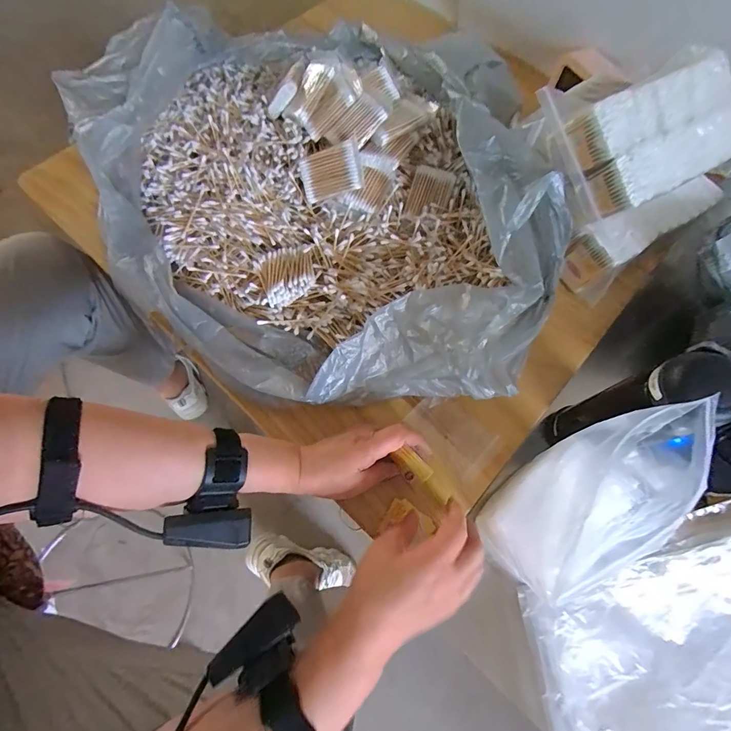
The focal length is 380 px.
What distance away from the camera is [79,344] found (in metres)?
0.599

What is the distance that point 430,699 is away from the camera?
763 mm

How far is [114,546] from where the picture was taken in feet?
2.827

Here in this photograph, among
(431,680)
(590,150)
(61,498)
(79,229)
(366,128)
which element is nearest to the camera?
(61,498)

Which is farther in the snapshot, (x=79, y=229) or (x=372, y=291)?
(x=79, y=229)

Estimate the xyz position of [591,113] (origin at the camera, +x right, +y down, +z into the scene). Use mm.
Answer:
(227, -253, 386)

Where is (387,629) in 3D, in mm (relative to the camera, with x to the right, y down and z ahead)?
(17, 206, 300)

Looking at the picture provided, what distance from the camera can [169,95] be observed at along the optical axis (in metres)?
0.546

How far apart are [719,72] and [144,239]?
27.57 inches

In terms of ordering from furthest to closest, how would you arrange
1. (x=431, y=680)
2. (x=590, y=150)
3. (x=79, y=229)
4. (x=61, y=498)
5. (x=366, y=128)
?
(x=431, y=680) → (x=79, y=229) → (x=366, y=128) → (x=590, y=150) → (x=61, y=498)

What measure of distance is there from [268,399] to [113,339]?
0.419 meters

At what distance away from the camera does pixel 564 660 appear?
14.75 inches

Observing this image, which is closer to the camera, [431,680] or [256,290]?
[256,290]

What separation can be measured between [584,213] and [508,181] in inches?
4.34

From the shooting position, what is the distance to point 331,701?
283 millimetres

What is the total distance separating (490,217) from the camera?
1.293 feet

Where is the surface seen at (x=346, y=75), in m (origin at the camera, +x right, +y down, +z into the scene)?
(-0.024, -0.369, 0.489)

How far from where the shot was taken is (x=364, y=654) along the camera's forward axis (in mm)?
295

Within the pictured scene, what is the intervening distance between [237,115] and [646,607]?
0.781 metres

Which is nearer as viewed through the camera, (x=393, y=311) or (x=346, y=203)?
(x=393, y=311)

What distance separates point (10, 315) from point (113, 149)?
0.888 feet

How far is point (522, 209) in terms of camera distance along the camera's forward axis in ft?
1.221

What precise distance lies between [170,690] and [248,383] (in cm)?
29.0
